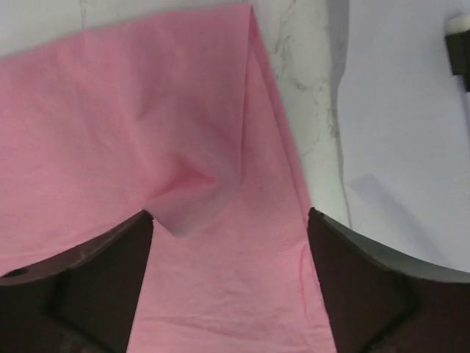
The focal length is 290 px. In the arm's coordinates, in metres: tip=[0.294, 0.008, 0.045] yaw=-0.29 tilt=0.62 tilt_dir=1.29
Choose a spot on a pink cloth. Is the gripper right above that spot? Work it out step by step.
Pink cloth: at (156, 114)
Going straight down, the gripper lands at: (230, 198)
Offset right in the picture ~ -0.043 m
Offset up in the picture ~ 0.051 m
Picture right, in the arm's axes = (cos(yaw), sin(yaw)) = (cos(-0.29), sin(-0.29)) = (0.958, -0.286)
Picture up, in the arm's axes = (-sin(yaw), cos(yaw)) = (0.286, 0.958)
Move = offset right * picture right + offset up * picture up = -0.043 * (0.958, -0.286) + 0.051 * (0.286, 0.958) = (-0.027, 0.061) m
Target = tip + move = (0.294, 0.008) + (-0.027, 0.061) = (0.267, 0.069) m
Distance to move = sqrt((-0.027)**2 + 0.061**2) = 0.067 m
Lined up (within 0.02 m)? 0.067 >= 0.02, so no
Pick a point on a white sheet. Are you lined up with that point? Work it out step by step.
White sheet: at (404, 125)
Going straight down, the gripper lands at: (230, 198)
Offset right in the picture ~ 0.104 m
Offset up in the picture ~ 0.044 m
Picture right, in the arm's axes = (cos(yaw), sin(yaw)) = (cos(-0.29), sin(-0.29)) = (0.958, -0.286)
Picture up, in the arm's axes = (-sin(yaw), cos(yaw)) = (0.286, 0.958)
Move = offset right * picture right + offset up * picture up = 0.104 * (0.958, -0.286) + 0.044 * (0.286, 0.958) = (0.112, 0.012) m
Target = tip + move = (0.294, 0.008) + (0.112, 0.012) = (0.406, 0.020) m
Distance to move = sqrt(0.112**2 + 0.012**2) = 0.113 m
Lined up (within 0.02 m)? 0.113 >= 0.02, so no
